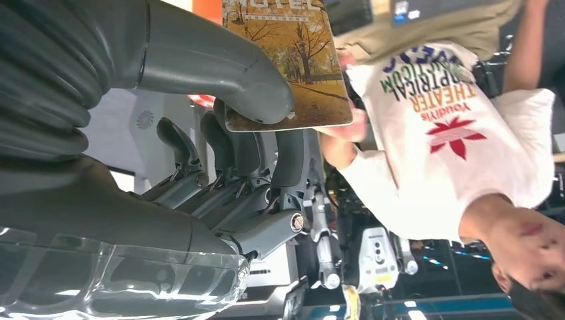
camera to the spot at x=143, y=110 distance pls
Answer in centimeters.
128.0 cm.
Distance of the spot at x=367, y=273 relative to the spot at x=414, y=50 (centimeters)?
134.3 cm.
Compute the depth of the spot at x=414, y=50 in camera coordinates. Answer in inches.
29.6 in.
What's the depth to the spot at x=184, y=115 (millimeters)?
1339 mm.
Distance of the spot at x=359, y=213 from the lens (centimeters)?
187.9 cm.
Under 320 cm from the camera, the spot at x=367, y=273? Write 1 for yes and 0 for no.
1
